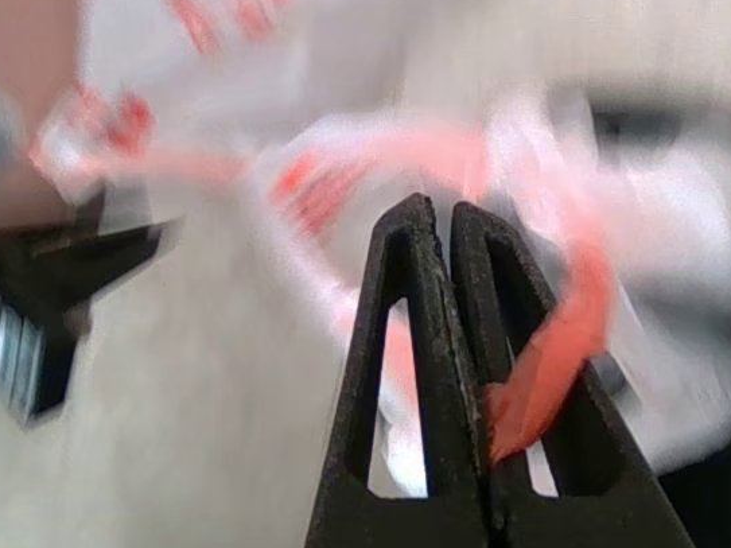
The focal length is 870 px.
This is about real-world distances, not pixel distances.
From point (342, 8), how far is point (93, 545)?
650 millimetres

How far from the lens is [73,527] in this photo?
0.962 metres

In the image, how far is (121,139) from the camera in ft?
1.874

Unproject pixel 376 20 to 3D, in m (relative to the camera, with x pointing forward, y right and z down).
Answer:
(0.663, 0.008, -0.194)

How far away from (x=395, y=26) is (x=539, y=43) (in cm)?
11.5

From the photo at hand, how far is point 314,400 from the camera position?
2.621 feet

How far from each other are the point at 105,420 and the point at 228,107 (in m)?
0.450

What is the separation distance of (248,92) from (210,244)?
0.247 m

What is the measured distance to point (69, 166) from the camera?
53.6 centimetres

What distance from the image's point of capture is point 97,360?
915 millimetres

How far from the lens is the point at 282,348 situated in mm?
816

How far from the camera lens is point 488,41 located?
70.3 centimetres

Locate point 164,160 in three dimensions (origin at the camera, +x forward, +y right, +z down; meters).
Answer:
(0.576, -0.133, -0.075)

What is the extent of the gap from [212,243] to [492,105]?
0.975 feet

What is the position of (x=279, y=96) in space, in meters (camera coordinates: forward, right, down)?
(0.629, -0.063, -0.129)

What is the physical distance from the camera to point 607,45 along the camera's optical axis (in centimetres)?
66.4

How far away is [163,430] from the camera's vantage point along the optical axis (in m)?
0.891
